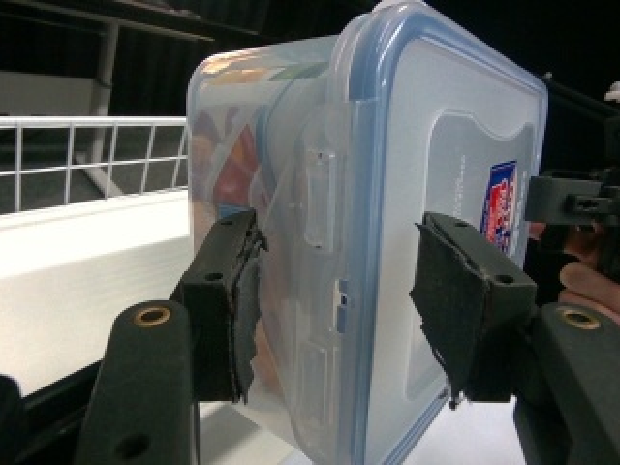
When point column 332, row 343 and the container at column 433, row 175 are compared by camera distance, the farther is the container at column 433, row 175.
Ranking point column 310, row 357 and point column 526, row 349 by depth, the farther comes out as point column 310, row 357.
Taking depth into account, the container at column 433, row 175 and point column 527, row 208 are 11.5 cm apart.
Judging by eye, point column 527, row 208 is 23.1 cm from the camera.
The estimated distance from point column 310, row 357 to point column 332, row 343 is 1.2 cm.
